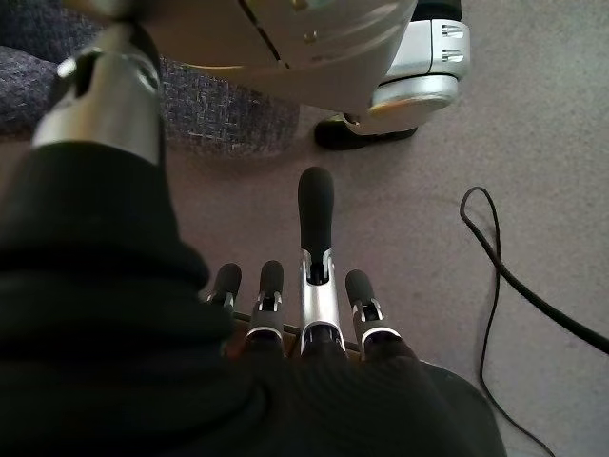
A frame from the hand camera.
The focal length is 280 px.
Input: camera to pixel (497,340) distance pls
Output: Approximately 52.7 cm.
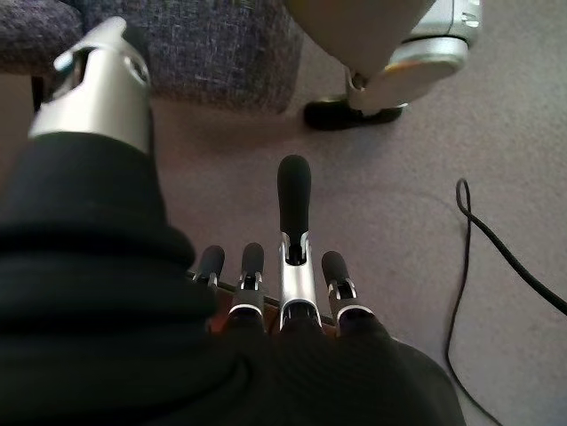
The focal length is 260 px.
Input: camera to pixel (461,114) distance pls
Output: Approximately 49.0 cm.
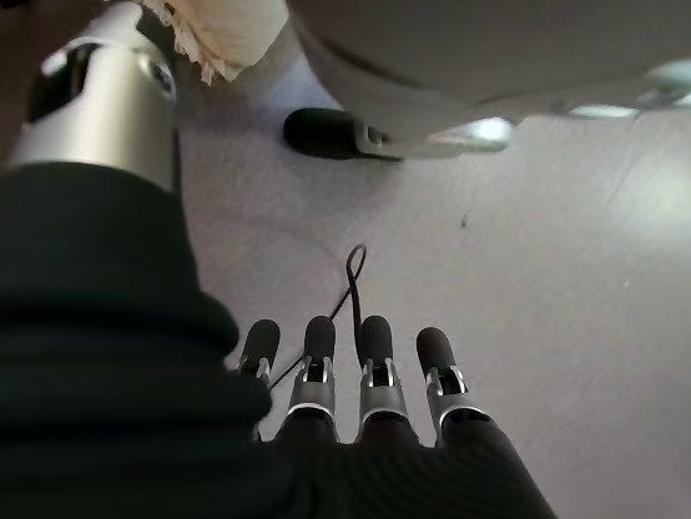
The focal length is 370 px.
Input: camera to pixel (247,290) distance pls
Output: Approximately 56.2 cm.
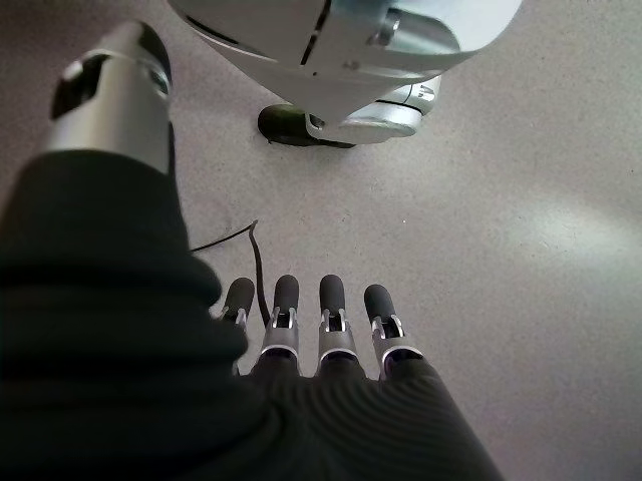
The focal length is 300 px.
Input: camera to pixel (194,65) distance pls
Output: Approximately 48.0 cm.
